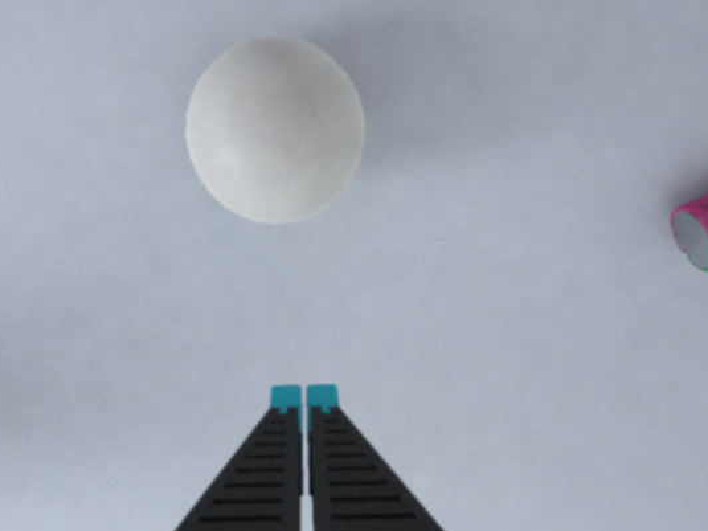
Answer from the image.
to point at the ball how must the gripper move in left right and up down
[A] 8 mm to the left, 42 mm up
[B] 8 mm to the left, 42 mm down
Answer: A
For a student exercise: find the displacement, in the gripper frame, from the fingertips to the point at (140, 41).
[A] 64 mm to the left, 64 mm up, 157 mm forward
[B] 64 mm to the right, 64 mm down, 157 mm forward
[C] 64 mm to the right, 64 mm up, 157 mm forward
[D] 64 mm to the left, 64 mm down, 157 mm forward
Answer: A
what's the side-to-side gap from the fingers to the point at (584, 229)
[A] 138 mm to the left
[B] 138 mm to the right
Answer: B
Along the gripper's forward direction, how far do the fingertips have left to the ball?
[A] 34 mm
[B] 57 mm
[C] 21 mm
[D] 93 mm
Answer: D
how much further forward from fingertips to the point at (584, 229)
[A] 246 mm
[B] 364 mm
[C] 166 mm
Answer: C
